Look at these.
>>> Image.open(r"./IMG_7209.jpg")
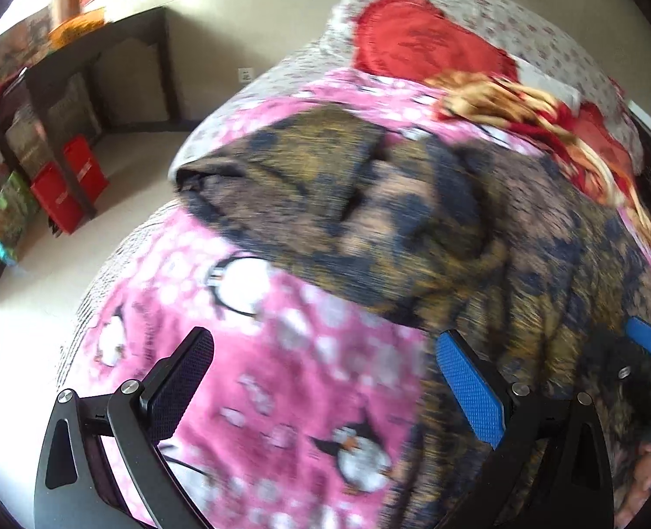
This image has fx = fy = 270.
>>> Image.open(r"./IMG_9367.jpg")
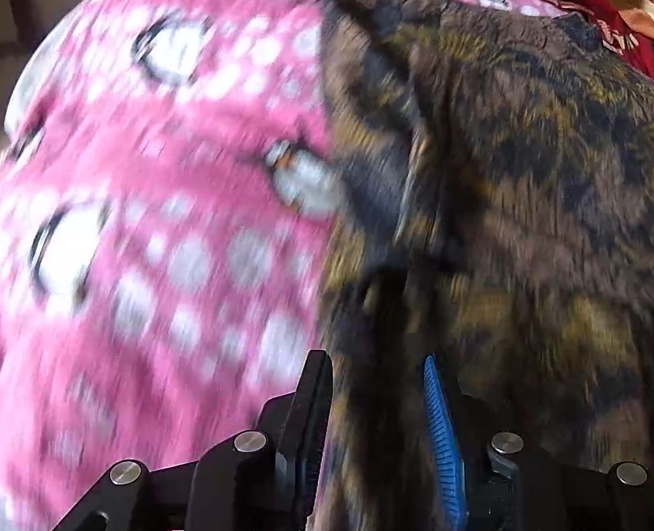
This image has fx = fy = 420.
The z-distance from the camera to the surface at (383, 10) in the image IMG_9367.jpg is 20.8 cm.
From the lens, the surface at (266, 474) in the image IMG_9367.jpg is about 7.4 cm away.
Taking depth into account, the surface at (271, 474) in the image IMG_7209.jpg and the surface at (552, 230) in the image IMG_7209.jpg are 27.8 cm apart.
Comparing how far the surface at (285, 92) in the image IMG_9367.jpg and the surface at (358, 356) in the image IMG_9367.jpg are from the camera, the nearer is the surface at (358, 356) in the image IMG_9367.jpg.
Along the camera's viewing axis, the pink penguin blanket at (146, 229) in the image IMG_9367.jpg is 16.8 cm out.
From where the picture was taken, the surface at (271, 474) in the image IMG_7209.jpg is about 11.0 cm away.
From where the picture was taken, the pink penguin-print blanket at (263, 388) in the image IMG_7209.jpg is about 13.2 cm away.
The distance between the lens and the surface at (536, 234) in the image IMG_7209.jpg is 17.1 cm.
